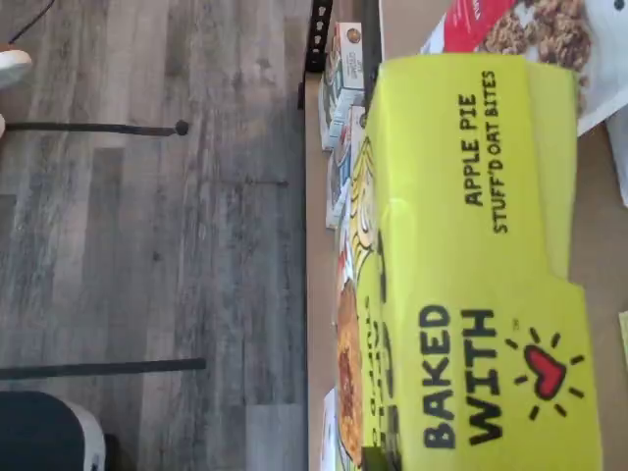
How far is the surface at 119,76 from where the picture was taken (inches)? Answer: 48.2 in
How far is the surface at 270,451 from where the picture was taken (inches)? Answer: 39.0 in
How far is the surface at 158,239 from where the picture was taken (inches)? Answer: 43.4 in
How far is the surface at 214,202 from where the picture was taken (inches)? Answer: 44.9 in
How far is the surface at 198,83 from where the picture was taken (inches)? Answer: 48.7 in
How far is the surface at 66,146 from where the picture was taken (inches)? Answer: 45.4 in
